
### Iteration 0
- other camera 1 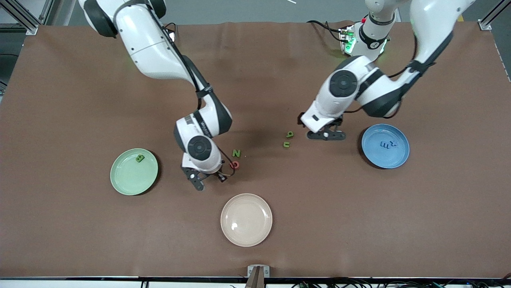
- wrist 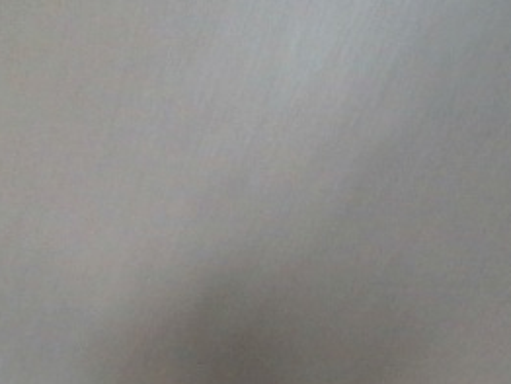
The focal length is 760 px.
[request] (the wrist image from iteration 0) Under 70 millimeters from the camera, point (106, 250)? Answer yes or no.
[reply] No.

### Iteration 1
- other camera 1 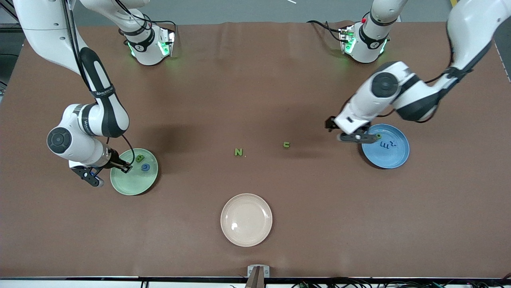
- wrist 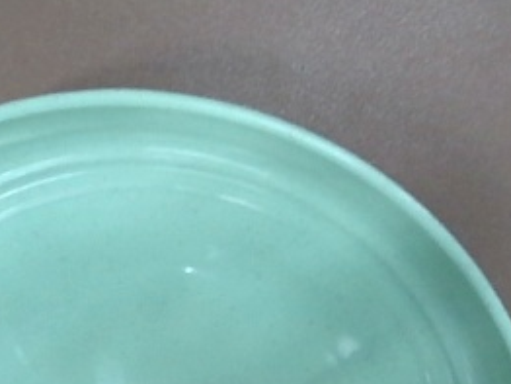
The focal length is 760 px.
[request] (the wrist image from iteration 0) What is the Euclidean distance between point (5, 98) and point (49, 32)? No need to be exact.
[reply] 17 millimeters.
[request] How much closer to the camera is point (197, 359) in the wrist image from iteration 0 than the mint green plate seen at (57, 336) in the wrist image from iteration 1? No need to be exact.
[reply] 25 millimeters.
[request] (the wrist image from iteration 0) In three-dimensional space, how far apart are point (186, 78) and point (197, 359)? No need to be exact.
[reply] 61 millimeters.
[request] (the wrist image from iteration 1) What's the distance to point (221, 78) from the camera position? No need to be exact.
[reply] 190 millimeters.
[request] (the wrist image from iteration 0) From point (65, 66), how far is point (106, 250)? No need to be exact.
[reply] 40 millimeters.
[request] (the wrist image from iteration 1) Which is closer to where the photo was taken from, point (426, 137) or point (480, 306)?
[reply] Point (480, 306).
